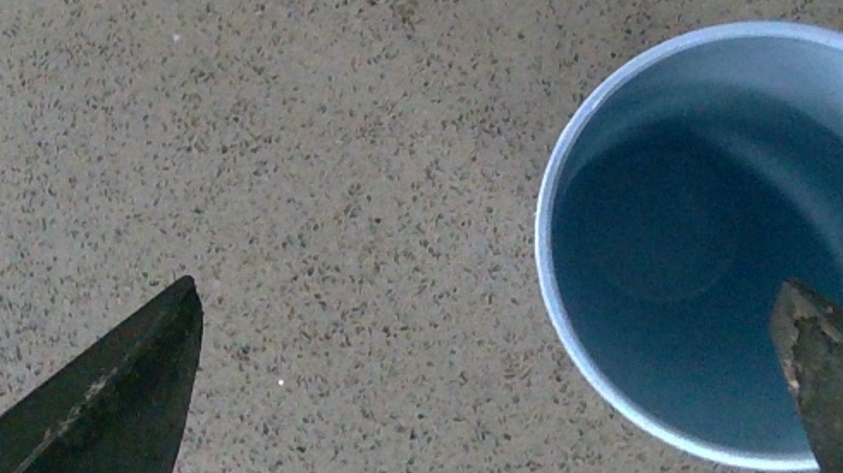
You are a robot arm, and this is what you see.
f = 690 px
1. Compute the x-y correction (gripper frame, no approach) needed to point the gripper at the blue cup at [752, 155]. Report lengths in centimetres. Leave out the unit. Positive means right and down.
(9.0, 2.9)
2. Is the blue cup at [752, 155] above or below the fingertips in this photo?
above
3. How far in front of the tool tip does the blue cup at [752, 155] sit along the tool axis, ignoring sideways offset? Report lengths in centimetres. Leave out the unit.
9.4
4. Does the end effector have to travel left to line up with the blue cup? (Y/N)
N
